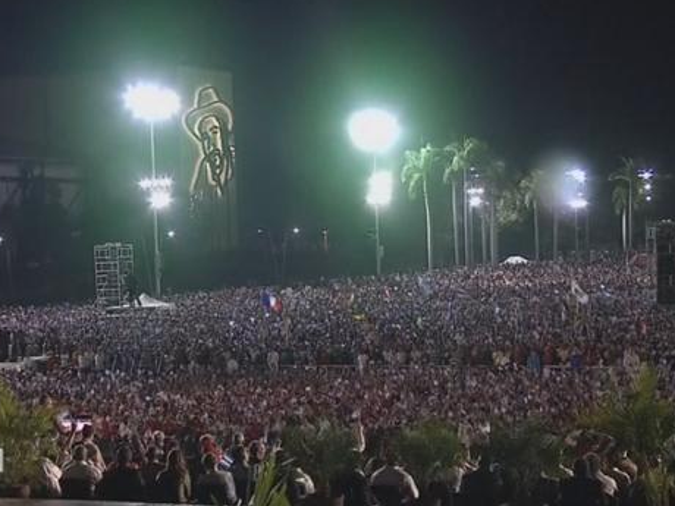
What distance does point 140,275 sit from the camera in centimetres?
6187

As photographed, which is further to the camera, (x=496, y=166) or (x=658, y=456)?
(x=496, y=166)

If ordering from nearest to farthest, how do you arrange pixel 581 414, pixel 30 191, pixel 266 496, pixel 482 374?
pixel 266 496 < pixel 581 414 < pixel 482 374 < pixel 30 191

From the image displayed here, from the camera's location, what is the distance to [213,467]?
32.7 feet

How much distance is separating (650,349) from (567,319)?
6.57 metres

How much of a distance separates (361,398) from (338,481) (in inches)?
261

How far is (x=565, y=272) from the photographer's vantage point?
47287 mm

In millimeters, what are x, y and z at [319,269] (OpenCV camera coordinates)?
(-1237, 1087, 72367)

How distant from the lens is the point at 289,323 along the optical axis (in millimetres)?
27595

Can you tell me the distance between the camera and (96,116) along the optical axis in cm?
6928

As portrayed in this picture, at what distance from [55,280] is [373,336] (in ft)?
113

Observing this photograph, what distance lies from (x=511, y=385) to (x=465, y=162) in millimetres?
56461

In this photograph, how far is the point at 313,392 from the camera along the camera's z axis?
17160mm

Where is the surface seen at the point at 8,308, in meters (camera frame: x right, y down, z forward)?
(-12.90, 2.18, 41.75)

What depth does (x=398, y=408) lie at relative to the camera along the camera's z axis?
1464 cm

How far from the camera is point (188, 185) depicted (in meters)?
66.8

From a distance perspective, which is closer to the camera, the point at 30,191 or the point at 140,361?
the point at 140,361

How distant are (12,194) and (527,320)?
40828mm

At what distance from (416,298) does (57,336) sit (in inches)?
477

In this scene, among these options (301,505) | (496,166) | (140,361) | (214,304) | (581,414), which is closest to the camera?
(301,505)

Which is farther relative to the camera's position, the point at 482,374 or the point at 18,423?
the point at 482,374

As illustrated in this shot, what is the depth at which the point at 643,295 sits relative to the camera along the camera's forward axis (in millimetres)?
35594

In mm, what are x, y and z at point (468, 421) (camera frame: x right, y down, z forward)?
(1600, 2058, 13156)
